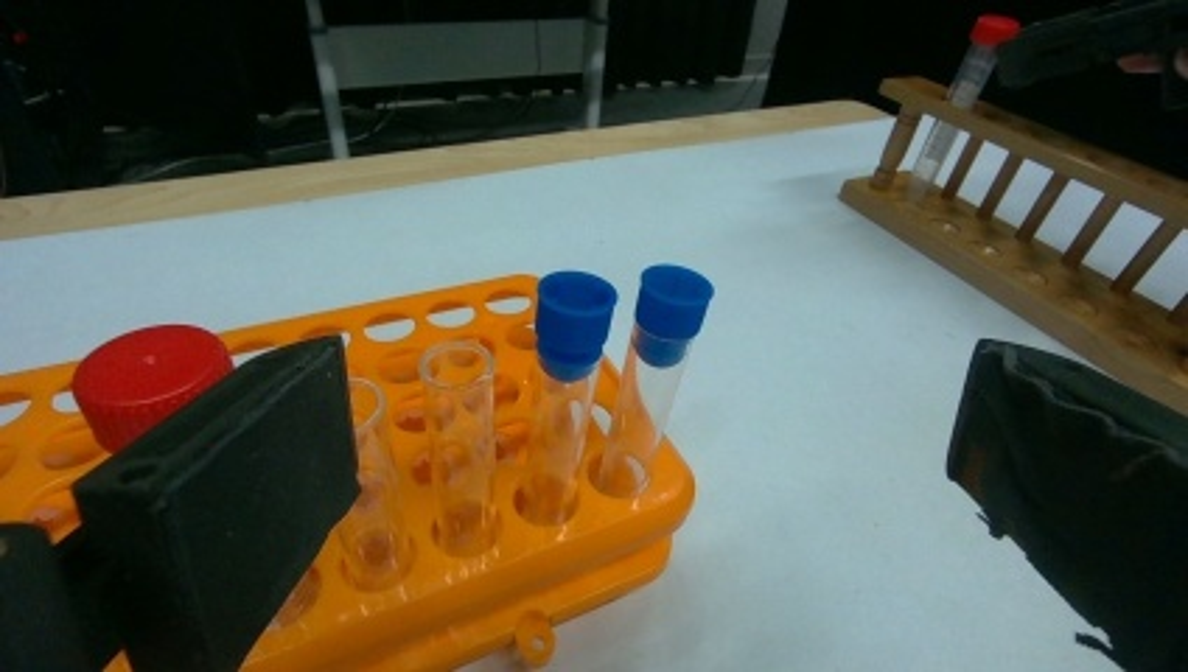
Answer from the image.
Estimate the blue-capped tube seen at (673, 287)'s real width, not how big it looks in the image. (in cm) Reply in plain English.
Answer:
The width across the blue-capped tube seen at (673, 287) works out to 1.4 cm.
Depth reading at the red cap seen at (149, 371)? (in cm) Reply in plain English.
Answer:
The estimated depth of the red cap seen at (149, 371) from the camera is 9.2 cm.
